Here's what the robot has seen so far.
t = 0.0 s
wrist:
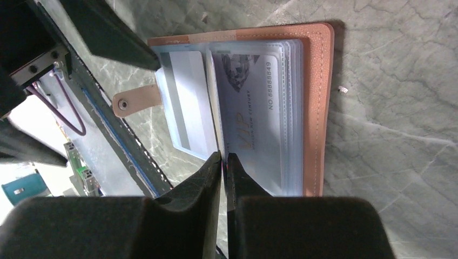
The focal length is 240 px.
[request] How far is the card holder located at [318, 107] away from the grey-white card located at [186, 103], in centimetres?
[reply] 10.7
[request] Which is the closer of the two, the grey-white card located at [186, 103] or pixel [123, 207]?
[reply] pixel [123, 207]
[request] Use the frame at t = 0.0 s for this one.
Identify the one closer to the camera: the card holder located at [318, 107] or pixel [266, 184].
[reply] card holder located at [318, 107]
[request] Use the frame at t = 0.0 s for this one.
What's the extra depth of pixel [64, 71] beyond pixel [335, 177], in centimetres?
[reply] 29.6
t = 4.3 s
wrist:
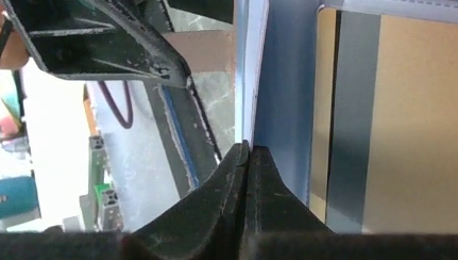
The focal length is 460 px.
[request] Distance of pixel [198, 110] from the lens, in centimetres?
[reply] 39.2
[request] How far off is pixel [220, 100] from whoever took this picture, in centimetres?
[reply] 34.6
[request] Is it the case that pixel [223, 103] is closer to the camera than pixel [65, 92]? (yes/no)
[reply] Yes.
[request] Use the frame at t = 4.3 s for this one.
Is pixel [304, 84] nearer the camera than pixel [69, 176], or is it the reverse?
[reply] pixel [304, 84]
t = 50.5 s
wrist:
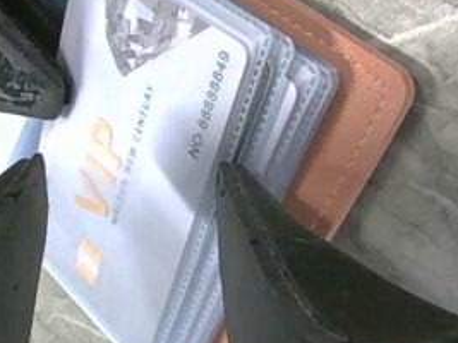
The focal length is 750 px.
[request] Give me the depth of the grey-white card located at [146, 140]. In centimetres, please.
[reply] 16.4
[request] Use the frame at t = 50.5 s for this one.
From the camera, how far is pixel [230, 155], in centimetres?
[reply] 15.0
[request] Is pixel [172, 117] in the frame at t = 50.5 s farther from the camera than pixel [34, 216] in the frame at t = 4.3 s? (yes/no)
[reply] No.
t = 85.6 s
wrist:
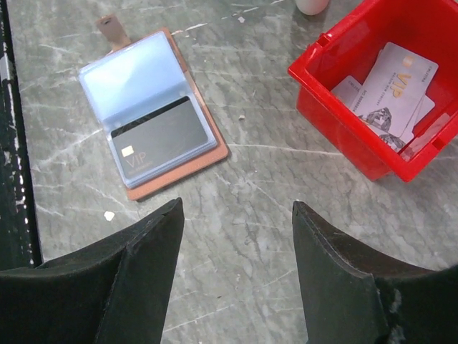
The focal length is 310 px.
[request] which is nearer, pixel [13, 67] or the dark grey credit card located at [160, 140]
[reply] dark grey credit card located at [160, 140]
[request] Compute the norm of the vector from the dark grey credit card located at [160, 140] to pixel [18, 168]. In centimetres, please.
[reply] 15.7
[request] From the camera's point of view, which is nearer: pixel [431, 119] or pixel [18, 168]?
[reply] pixel [431, 119]
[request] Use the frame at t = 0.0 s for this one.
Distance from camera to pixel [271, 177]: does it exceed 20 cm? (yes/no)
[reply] No.
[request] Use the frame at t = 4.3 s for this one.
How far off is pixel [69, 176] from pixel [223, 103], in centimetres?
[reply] 254.0
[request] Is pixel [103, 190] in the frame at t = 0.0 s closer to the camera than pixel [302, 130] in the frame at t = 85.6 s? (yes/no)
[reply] No.
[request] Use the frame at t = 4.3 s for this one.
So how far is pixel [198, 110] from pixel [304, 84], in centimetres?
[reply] 23.5
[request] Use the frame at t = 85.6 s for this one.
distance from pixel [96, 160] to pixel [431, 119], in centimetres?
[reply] 33.0
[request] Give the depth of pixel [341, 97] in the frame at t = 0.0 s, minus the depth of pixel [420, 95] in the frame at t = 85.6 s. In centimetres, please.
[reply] -17.0
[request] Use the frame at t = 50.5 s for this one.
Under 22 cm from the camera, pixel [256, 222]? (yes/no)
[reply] Yes.
